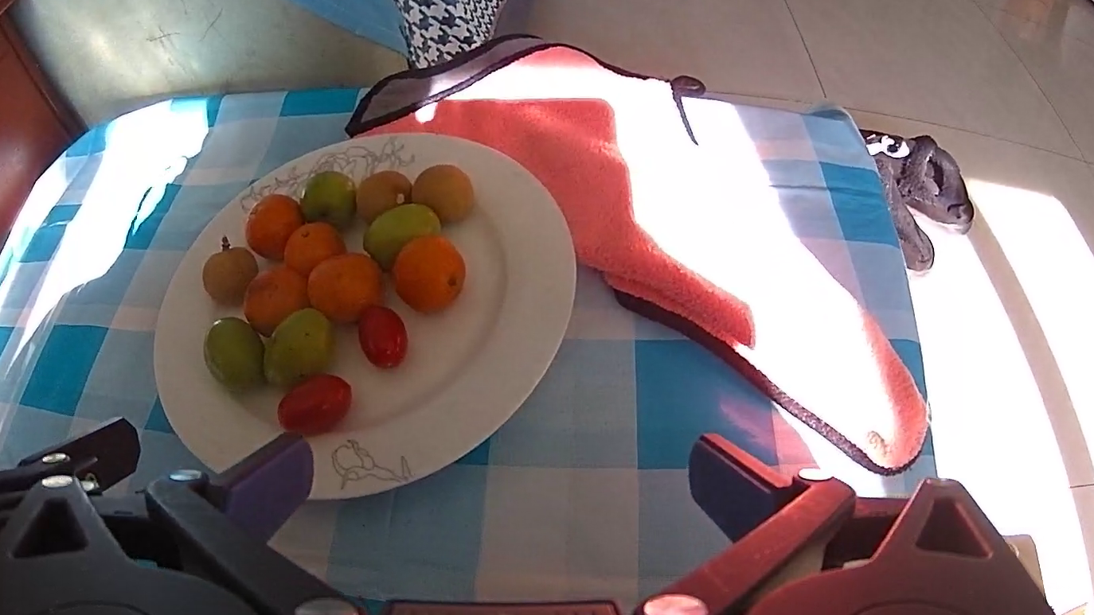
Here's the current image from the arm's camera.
Does the orange at (430, 270) stretch wider than 5 cm? no
Ignore everything else; how wide is the red tomato at (381, 330)? Use centimeters. Answer in a sentence. That'd be about 2.0 cm.
What's the distance between the white plate at (478, 356) and the red tomato at (381, 330)? Use centimeters. Tell me briefly. Just about 4.1 cm.
